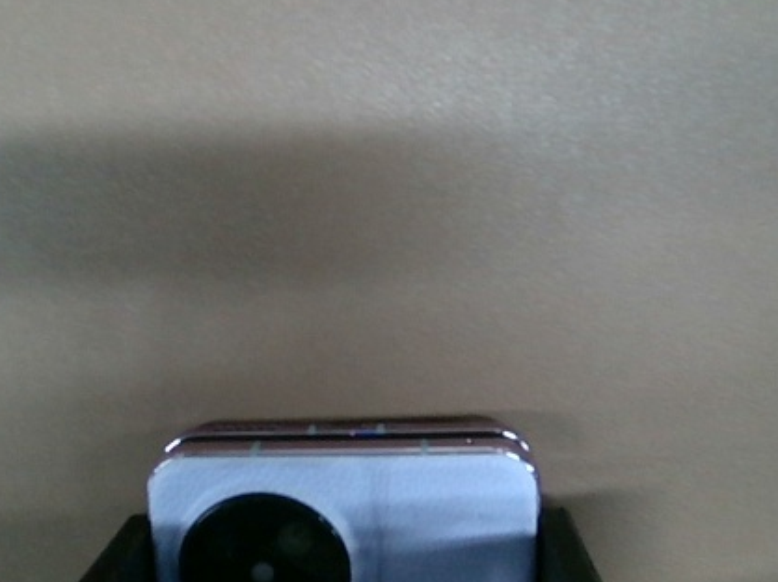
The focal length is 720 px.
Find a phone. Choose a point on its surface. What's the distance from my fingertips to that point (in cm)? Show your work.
Where the fingertips would meet: pixel (349, 532), depth ≈ 16.4 cm
Phone: pixel (345, 560), depth ≈ 13.1 cm
Ahead = object depth - fingertip depth = 13.1 - 16.4 = -3.3 cm
Right of the fingertips ≈ 0.1 cm
Down from the fingertips ≈ -0.7 cm
Distance = sqrt(ahead^2 + right^2 + down^2) = sqrt((-3.3)^2 + 0.1^2 + (-0.7)^2) = 3.4 cm
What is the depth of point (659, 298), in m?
0.150
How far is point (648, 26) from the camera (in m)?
0.142
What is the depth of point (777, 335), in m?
0.152
